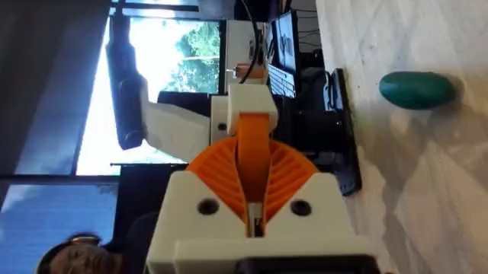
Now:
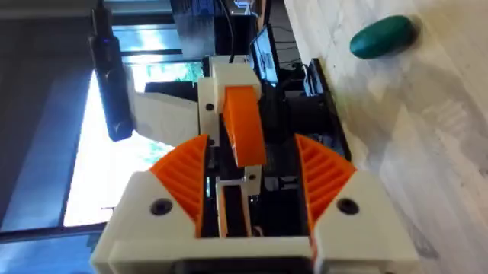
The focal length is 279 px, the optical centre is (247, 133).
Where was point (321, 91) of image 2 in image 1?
[340, 107]
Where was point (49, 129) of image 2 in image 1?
[61, 79]
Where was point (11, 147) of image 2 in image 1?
[25, 94]
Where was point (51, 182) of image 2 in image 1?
[63, 132]
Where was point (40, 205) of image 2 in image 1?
[53, 154]
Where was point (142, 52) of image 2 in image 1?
[156, 6]
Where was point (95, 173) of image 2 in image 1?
[106, 127]
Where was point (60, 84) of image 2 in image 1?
[73, 33]
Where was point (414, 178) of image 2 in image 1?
[423, 238]
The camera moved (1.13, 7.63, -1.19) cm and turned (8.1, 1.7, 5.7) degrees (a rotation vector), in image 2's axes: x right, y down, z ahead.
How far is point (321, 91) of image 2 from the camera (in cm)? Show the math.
Match in image 1: (340, 107)
Lens distortion: small
With the camera's turn undone = (340, 107) rotated by (-8.1, -1.7, -5.7) degrees = (329, 138)
Parallax in y = 138 - 91 = 47 px
Pixels from centre = 138 - 133 = 5 px
Depth = (focal length * move down - pixels from centre * move ahead) / parallax = (279 * 7.63 - 5 * (-1.19)) / 47 = (2128.77 - (-5.95)) / 47 = 2134.72 / 47 = 45.4 cm
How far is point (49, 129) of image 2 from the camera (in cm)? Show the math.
Match in image 1: (61, 79)
Lens distortion: small
With the camera's turn undone = (61, 79) rotated by (-8.1, -1.7, -5.7) degrees = (49, 138)
Parallax in y = 138 - 129 = 9 px, too small to triangulate
Depth: about 250.8 cm
